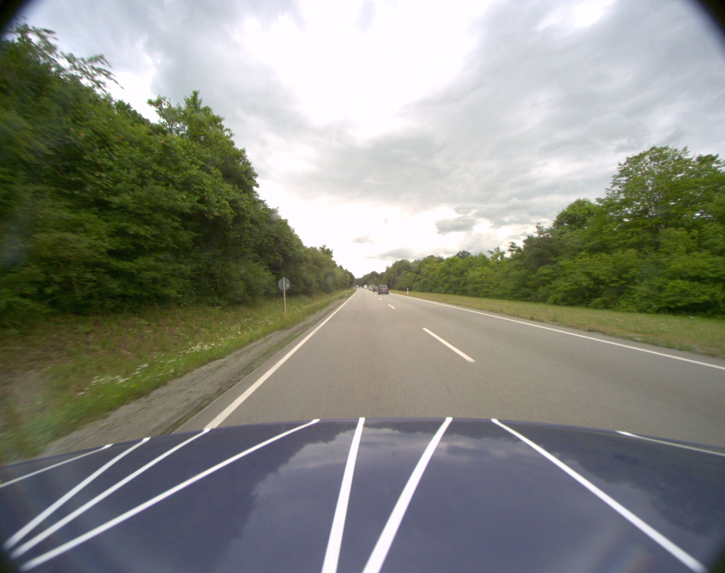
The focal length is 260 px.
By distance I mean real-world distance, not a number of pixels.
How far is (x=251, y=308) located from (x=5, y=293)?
10.3m

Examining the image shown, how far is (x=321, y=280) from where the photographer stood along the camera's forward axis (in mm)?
35879

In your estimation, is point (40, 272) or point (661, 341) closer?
point (40, 272)

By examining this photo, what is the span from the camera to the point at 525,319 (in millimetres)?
11015

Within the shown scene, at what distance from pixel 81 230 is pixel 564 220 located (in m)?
37.1

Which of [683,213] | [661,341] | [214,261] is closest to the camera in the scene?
[661,341]

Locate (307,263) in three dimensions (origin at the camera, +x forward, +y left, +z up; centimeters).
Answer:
(2556, 544, 230)

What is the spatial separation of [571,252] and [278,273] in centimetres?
2623

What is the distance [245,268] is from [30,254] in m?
9.60

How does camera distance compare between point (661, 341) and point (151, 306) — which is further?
point (151, 306)

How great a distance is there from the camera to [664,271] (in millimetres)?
17286

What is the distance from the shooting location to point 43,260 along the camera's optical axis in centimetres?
568

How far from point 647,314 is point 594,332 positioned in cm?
1243

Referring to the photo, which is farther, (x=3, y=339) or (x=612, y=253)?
(x=612, y=253)

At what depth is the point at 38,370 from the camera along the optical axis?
16.6 ft

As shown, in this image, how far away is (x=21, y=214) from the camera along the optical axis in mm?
5119

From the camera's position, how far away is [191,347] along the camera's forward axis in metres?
8.06

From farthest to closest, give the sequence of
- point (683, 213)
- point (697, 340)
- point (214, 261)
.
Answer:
point (683, 213), point (214, 261), point (697, 340)

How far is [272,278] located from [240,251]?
3426 millimetres

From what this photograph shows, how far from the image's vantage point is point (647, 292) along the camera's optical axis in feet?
51.3

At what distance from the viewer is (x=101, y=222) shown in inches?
271

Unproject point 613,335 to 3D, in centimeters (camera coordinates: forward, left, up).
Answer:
(715, -697, -137)

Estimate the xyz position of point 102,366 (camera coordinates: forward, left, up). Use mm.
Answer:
(5662, 5749, -1770)
